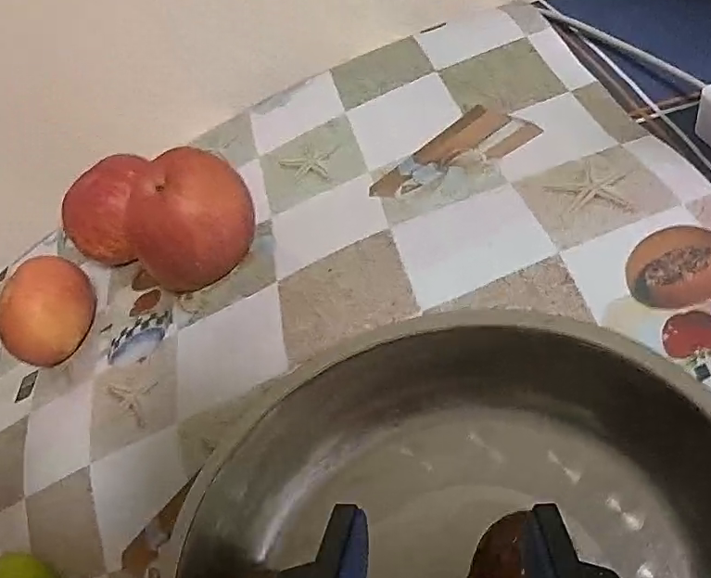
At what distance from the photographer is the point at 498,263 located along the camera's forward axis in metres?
0.25

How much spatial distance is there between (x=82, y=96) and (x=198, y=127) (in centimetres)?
9.9

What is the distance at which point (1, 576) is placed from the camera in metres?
0.23

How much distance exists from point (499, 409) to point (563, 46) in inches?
9.93

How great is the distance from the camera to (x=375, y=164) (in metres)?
0.34

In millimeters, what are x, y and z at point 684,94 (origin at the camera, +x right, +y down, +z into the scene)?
(188, -124, 284)

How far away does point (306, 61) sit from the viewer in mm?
407

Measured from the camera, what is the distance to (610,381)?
183 millimetres

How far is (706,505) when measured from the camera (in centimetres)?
15.5

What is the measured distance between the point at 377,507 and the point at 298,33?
0.33m

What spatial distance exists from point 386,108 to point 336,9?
0.321 feet

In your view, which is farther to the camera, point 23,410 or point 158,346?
point 23,410

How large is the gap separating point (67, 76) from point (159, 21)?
3.20 inches

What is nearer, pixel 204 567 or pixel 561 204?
pixel 204 567

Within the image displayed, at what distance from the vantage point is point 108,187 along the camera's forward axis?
341mm

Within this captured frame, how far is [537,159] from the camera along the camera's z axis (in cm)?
28.8

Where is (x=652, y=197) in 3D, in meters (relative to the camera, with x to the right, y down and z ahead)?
(0.134, -0.047, 0.236)

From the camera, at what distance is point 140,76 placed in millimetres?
387

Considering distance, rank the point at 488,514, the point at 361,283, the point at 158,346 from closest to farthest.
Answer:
the point at 488,514
the point at 361,283
the point at 158,346

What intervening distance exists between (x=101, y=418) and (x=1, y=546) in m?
0.12

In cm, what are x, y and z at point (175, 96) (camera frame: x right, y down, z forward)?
(-14.0, -14.9, 40.5)

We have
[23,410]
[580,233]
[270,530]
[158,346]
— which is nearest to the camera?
[270,530]
